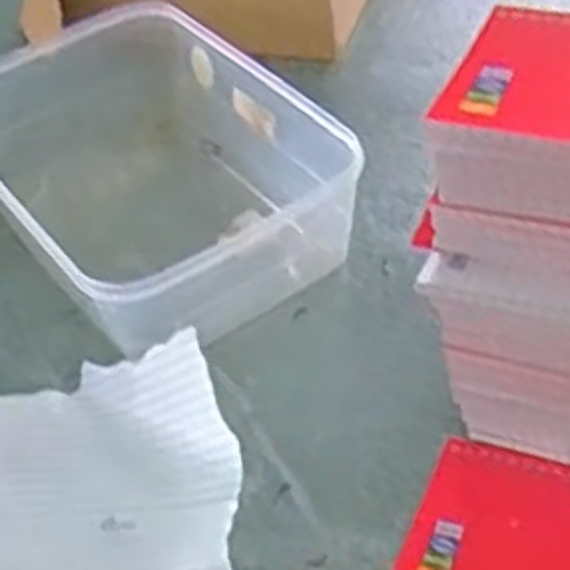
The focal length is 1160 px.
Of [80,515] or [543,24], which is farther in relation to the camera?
[80,515]

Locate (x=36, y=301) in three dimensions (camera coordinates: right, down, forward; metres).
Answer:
(-0.140, 0.009, 0.659)

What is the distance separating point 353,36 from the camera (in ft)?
2.612

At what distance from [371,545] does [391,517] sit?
0.58 inches

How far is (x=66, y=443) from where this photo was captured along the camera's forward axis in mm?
549

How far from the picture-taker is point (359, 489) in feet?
1.685

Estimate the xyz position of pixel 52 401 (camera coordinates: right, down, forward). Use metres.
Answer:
(-0.114, 0.057, 0.577)

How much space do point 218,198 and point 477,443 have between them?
0.789 ft

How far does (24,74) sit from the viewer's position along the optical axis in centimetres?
71.2

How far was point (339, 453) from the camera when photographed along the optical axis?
1.745 feet

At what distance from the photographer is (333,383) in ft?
1.859

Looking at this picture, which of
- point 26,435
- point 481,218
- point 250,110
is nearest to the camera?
point 481,218

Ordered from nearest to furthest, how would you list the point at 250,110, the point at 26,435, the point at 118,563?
the point at 118,563
the point at 26,435
the point at 250,110

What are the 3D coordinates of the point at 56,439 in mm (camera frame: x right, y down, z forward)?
(-108, 73, 553)

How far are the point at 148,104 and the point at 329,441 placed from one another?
27.9 cm

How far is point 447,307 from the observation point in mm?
452

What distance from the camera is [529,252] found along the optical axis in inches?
16.84

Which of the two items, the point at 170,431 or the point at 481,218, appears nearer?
the point at 481,218

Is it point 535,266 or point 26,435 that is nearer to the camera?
point 535,266

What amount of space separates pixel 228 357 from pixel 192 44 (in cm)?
22.6

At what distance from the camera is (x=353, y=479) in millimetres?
519

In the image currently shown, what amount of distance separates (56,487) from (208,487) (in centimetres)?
7.3

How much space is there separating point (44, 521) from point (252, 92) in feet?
0.902
